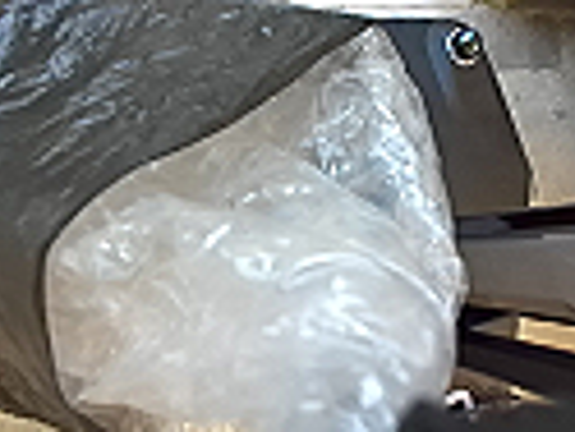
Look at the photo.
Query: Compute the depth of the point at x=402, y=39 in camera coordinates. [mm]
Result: Around 530 mm.
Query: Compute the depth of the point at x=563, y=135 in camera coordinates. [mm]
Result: Around 1040 mm.
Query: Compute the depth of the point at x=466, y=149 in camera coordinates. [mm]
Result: Around 544 mm.
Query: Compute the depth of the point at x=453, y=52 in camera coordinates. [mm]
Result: Around 552 mm.
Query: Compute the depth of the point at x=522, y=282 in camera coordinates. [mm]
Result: Around 185 mm.
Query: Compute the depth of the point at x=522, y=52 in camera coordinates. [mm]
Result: Around 1019 mm.
